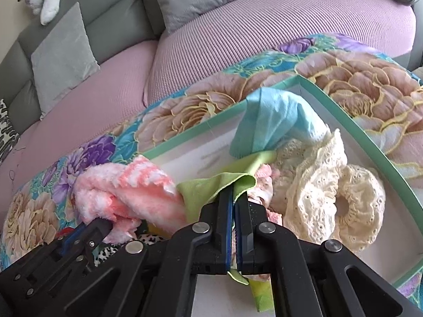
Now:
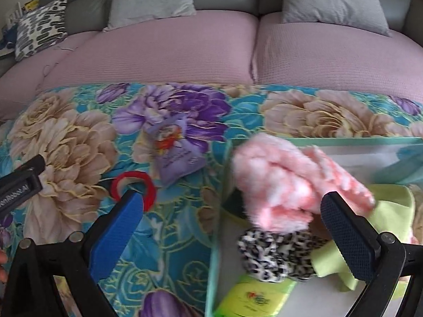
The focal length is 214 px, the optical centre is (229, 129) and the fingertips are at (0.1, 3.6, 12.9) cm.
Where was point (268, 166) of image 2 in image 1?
[86, 193]
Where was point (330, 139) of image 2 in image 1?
[183, 134]
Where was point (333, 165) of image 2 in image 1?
[131, 169]
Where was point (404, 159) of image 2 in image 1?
[242, 120]
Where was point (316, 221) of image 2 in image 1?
[145, 225]
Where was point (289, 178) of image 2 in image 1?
[93, 195]
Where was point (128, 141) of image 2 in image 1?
[62, 208]
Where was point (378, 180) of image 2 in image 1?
[235, 155]
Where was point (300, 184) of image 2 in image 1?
[100, 197]
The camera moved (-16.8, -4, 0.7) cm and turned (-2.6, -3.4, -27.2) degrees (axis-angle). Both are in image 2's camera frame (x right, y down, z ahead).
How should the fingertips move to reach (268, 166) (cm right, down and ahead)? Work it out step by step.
In image 1: (86, 193)
Lens distortion: too large to triangulate
Estimated depth ≈ 16.4 cm
Right of the camera = (x - centre x) × depth / focal length = (268 - 229) × 16.4 / 214 = 3.0 cm
Down from the camera = (y - centre y) × depth / focal length = (166 - 129) × 16.4 / 214 = 2.8 cm
Offset = (right, down, depth) - fingertips = (3.0, 2.8, 16.4) - (0.1, 3.6, 12.9) = (2.9, -0.8, 3.5) cm
Between the fingers? no
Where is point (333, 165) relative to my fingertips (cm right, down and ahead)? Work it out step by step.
In image 1: (131, 169)
Lens distortion: too large to triangulate
Estimated depth ≈ 16.0 cm
Right of the camera ≈ 8.5 cm
Down from the camera ≈ 3.0 cm
Offset = (right, down, depth) - fingertips = (8.5, 3.0, 16.0) - (0.1, 3.6, 12.9) = (8.4, -0.6, 3.1) cm
Between the fingers? no
